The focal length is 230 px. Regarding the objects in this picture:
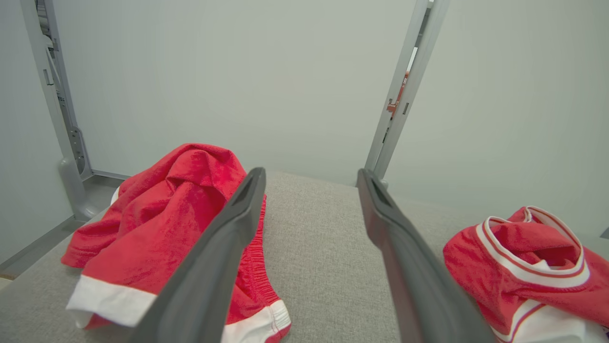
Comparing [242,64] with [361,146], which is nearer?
[242,64]

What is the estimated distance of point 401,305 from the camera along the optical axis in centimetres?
6.2

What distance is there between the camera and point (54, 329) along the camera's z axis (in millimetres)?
176

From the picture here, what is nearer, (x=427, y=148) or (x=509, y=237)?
(x=509, y=237)

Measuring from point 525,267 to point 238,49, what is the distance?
2.349 feet

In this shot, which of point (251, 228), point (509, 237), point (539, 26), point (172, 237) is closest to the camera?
point (251, 228)

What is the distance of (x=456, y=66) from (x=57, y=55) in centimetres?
117.7

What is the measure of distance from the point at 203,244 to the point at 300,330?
18.6 centimetres

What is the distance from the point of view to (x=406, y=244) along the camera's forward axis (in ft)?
0.224

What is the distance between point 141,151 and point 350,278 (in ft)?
2.759

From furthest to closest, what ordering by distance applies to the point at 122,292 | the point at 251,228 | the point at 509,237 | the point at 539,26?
the point at 539,26
the point at 509,237
the point at 122,292
the point at 251,228

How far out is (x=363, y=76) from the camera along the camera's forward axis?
64.9 centimetres

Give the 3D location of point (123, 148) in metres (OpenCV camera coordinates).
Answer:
(-0.634, -0.060, 0.798)

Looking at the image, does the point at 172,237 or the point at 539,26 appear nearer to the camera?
the point at 172,237

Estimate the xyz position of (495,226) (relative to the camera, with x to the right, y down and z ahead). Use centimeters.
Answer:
(22.8, 7.3, 27.0)

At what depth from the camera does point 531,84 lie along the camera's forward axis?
2.049ft

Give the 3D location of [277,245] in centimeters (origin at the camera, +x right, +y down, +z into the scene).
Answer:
(-3.3, 9.8, 28.3)

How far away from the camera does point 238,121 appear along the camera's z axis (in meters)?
0.731

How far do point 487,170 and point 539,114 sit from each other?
0.699ft

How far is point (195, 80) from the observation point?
0.682 meters

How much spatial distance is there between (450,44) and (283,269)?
0.688m

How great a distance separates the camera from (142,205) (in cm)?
18.1

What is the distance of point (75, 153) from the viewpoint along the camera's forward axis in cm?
77.1
